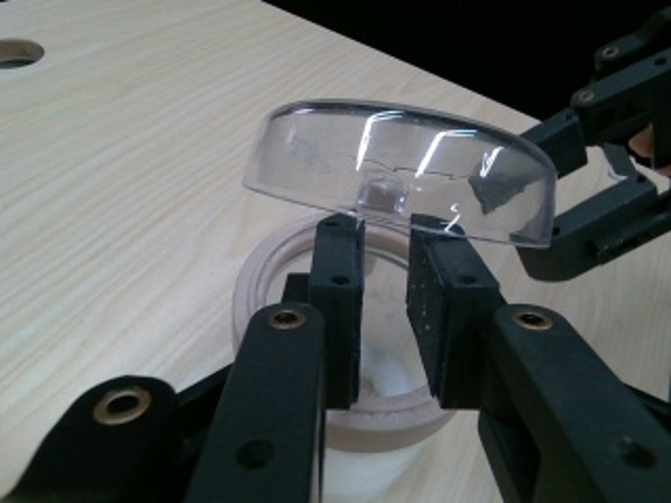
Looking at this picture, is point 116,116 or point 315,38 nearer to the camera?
point 116,116

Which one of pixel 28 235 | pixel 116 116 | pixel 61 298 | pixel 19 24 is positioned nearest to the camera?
pixel 61 298

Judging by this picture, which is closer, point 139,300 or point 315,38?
point 139,300

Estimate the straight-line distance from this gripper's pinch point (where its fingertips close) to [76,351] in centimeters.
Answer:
17.5

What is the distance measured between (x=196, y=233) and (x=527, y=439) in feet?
0.772

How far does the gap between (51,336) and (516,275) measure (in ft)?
0.847

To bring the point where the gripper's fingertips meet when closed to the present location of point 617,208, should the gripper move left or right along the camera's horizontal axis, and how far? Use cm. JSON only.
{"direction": "right", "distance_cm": 6.6}

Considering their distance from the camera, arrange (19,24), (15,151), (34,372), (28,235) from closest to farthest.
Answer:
(34,372), (28,235), (15,151), (19,24)

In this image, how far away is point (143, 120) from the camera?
1.101ft

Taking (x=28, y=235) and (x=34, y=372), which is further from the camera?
(x=28, y=235)

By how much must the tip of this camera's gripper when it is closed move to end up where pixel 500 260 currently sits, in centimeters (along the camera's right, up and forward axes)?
(9.2, -0.4, 17.8)

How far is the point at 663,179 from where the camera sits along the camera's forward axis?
0.379 meters

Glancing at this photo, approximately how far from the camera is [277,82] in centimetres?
39.7

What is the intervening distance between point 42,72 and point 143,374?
28.2cm

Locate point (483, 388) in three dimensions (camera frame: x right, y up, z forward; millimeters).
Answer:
(27, -25, 80)

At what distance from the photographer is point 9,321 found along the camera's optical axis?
0.220 m

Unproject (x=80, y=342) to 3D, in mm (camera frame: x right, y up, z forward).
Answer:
(-120, -43, 218)

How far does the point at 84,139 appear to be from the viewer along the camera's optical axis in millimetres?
314

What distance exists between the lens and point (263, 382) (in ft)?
0.202

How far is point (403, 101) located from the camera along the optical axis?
406 mm

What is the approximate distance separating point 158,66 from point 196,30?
3.01 inches

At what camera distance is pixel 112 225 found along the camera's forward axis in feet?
0.877

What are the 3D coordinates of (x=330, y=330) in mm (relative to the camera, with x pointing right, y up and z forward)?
(-1, -14, 83)

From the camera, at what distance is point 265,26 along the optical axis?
0.467 m

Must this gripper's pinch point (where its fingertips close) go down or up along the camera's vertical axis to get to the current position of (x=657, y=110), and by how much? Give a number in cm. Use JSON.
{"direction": "up", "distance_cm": 5.2}

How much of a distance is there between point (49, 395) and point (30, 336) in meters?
0.034

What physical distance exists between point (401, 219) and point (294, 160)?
24 mm
